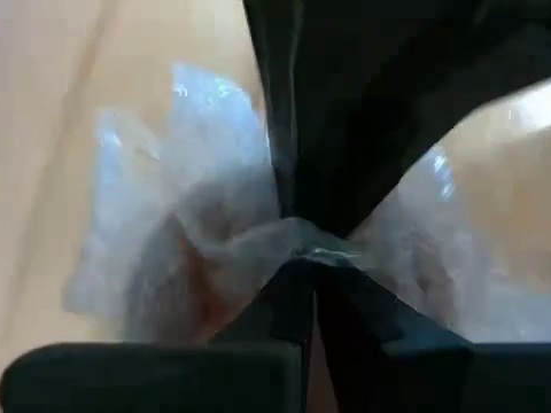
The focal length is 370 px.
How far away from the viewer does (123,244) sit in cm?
16.3

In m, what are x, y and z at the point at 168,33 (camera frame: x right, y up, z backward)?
(-0.052, 0.084, -0.182)

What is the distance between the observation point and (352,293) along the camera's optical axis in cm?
7.6

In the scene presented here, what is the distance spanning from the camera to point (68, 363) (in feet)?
0.115

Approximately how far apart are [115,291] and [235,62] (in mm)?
121

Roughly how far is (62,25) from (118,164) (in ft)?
0.242

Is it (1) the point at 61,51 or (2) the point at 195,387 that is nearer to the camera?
(2) the point at 195,387

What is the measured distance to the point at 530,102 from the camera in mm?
203

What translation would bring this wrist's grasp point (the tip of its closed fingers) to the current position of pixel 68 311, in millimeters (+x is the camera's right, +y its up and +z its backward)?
(-105, -27, -56)

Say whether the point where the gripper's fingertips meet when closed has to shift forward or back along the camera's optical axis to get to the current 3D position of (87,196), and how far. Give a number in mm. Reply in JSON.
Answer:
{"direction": "forward", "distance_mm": 57}

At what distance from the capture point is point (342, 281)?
0.082 metres

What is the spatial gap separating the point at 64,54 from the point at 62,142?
0.140ft

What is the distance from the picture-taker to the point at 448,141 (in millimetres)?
195

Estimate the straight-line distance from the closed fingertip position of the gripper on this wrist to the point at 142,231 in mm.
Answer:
90

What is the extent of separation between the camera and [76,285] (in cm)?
16.3

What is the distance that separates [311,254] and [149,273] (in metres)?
0.090

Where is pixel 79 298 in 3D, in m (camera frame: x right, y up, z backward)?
(-0.085, -0.040, -0.163)

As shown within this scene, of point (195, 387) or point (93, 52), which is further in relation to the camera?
point (93, 52)

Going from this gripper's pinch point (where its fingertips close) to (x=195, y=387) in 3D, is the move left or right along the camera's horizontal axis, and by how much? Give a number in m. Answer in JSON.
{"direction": "left", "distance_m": 0.022}

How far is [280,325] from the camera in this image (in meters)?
0.063

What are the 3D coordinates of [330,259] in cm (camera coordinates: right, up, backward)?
(1.4, -1.4, -9.8)

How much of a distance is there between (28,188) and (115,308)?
0.219 ft

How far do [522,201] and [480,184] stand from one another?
1.08 inches

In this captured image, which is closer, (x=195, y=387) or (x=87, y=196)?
(x=195, y=387)

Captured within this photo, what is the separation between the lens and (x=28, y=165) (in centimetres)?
17.0
